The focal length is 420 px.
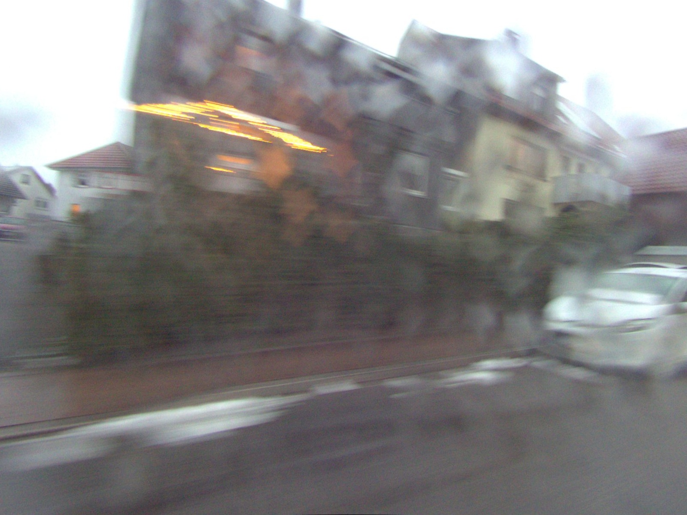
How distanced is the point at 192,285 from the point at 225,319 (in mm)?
626

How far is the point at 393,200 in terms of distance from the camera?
464 inches

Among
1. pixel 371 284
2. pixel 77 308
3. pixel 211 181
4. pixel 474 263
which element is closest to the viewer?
pixel 77 308

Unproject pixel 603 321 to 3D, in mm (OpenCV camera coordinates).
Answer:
(3509, 826, 5612)

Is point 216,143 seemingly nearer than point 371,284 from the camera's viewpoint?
Yes

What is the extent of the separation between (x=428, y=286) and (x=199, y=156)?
441 cm

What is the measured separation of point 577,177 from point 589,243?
28.3 feet

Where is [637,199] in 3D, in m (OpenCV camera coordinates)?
(13.83, -2.62, 19.58)

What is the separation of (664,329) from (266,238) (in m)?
5.57

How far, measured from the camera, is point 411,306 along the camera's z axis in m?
7.65

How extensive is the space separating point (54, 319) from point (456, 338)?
6.05 m

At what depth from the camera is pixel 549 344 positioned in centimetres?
603

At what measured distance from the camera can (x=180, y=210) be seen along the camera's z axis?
5811 mm

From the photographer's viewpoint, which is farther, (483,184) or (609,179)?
(609,179)

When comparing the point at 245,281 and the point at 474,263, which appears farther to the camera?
the point at 474,263

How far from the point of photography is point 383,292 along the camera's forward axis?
7.20m

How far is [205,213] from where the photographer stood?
19.3 feet

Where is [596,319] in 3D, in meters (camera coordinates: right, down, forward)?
(3.44, 0.80, 5.67)

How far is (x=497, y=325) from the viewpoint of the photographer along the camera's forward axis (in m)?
8.46

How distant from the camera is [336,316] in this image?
22.4ft

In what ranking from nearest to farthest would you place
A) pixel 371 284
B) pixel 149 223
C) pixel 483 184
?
pixel 149 223, pixel 371 284, pixel 483 184

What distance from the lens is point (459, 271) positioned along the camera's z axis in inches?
322

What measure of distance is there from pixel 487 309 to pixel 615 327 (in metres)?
3.36
